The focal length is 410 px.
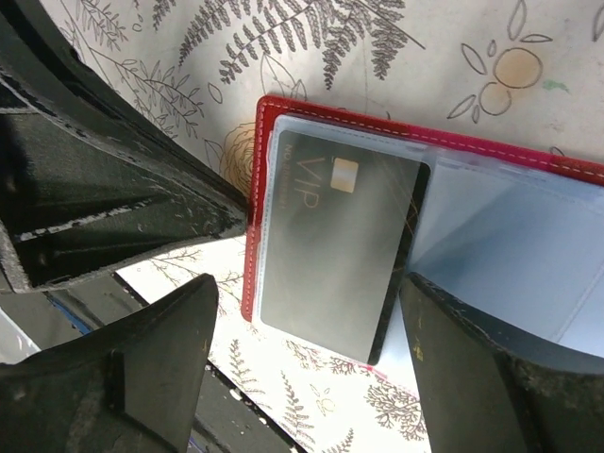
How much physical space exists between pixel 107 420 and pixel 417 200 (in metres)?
0.105

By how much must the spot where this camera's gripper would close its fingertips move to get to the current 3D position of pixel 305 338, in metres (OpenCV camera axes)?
(-0.001, 0.028, 0.026)

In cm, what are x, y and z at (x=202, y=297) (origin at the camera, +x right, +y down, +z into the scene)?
(-3.2, 2.3, 13.2)

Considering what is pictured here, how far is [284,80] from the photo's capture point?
0.152m

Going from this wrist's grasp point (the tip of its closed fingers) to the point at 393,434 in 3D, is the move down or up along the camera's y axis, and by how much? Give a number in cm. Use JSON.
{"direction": "down", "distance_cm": 7.6}

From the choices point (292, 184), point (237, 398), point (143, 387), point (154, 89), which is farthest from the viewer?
point (237, 398)

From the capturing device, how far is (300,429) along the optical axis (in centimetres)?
21.1

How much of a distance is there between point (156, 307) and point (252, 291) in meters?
0.085

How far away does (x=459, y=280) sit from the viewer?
0.450 ft

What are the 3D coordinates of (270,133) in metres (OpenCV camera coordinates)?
(-0.012, -0.035, 0.153)

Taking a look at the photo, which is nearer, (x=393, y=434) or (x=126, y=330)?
(x=126, y=330)

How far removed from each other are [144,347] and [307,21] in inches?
4.56

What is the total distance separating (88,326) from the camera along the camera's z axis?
269 mm

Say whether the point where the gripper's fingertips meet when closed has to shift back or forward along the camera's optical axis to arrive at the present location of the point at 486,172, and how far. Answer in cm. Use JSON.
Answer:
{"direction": "back", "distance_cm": 2.5}

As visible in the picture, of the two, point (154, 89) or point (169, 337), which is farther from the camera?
point (154, 89)

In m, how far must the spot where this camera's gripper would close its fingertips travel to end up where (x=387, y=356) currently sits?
0.047

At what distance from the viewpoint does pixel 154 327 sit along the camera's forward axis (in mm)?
94

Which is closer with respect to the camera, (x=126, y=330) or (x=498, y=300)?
(x=126, y=330)

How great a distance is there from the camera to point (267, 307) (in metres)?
0.178

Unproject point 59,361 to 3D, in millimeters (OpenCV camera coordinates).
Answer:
(-42, 24, 71)

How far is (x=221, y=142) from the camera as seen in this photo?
174 millimetres

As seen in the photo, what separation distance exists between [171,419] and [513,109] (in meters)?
0.130

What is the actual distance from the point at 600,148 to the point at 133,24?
0.589 ft

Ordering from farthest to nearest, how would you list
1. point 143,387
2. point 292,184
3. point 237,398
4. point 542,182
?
point 237,398
point 292,184
point 542,182
point 143,387

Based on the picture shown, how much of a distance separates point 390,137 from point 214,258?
0.345 ft

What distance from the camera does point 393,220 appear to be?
14.0 cm

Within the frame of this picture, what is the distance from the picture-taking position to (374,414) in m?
0.185
